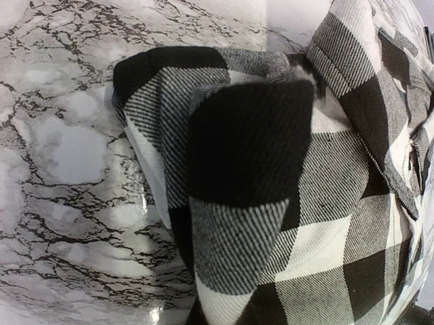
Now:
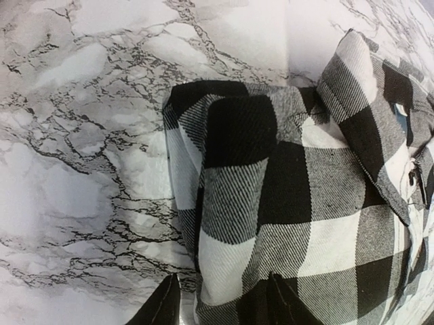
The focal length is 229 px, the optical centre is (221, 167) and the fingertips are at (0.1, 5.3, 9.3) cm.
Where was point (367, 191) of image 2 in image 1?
[368, 183]
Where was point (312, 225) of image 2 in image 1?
[300, 230]
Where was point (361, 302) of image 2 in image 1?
[355, 304]
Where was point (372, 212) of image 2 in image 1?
[368, 205]
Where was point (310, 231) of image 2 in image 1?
[296, 237]
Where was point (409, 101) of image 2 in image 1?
[406, 77]
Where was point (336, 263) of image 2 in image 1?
[321, 264]
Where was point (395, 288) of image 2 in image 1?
[393, 283]
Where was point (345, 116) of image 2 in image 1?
[347, 88]
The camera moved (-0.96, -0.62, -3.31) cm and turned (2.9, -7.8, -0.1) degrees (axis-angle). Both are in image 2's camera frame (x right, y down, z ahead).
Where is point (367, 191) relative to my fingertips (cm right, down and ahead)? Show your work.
In image 1: (368, 183)
Lens distortion: too large to triangulate
Depth: about 10.9 cm
Right of the camera: about 8.1 cm
Down from the camera: about 1.4 cm
From the fingertips = (right, down, depth) - fingertips = (8.1, 1.4, 10.9) - (0.1, 5.3, 9.3) = (8.0, -3.9, 1.6) cm
Between the fingers? no
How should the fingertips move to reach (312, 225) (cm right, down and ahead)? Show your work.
In image 1: (300, 230)
Lens distortion: too large to triangulate
Depth: about 10.0 cm
Right of the camera: about 4.3 cm
Down from the camera: about 2.7 cm
From the fingertips = (right, down, depth) - fingertips = (4.3, 2.7, 10.0) - (0.1, 5.3, 9.3) = (4.2, -2.6, 0.7) cm
Between the fingers? no
